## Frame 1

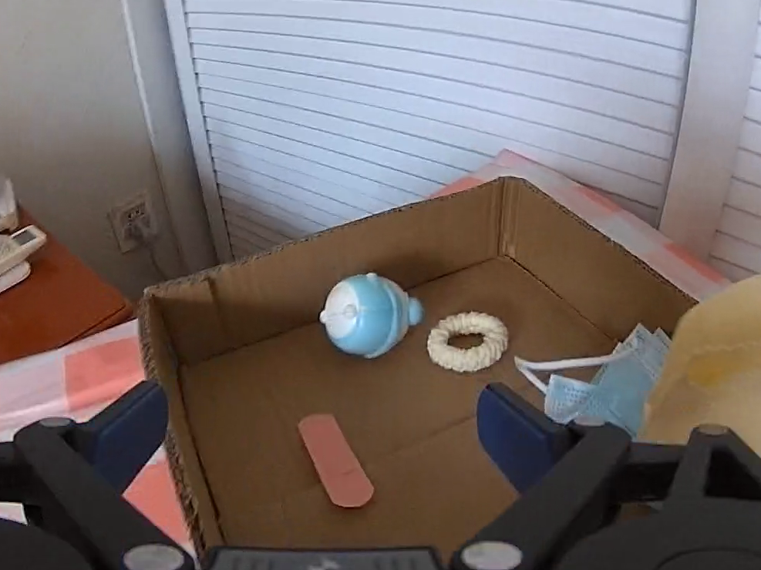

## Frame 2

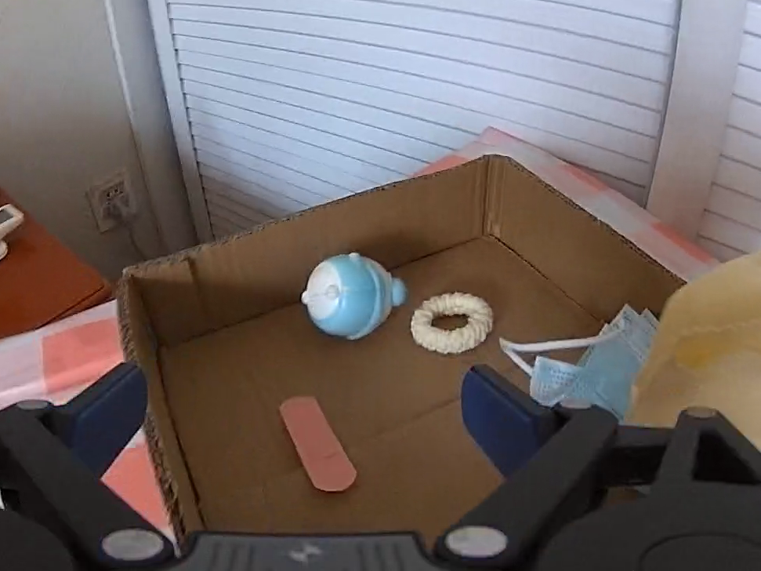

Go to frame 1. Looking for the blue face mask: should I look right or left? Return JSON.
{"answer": "right"}
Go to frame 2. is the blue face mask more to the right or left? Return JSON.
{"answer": "right"}
